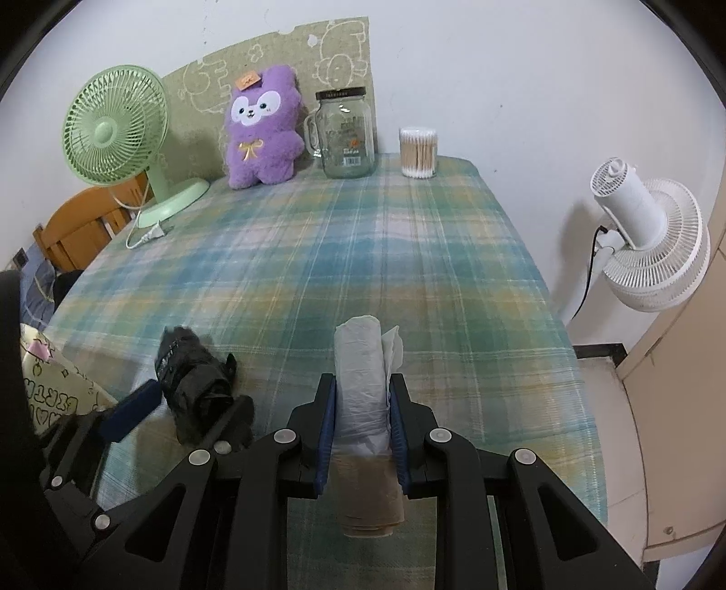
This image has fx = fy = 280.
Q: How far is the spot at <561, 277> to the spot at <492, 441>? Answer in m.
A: 0.684 metres
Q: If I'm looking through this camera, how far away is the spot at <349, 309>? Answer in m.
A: 0.205 metres
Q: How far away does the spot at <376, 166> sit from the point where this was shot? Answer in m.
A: 0.409 metres
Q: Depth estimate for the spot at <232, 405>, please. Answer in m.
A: 0.126 metres
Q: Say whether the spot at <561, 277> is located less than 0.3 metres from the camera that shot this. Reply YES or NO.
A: NO
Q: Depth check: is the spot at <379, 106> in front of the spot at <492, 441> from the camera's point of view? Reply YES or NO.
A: NO
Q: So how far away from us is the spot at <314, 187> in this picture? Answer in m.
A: 0.374 metres
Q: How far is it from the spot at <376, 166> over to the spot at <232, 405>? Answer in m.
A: 0.411 metres
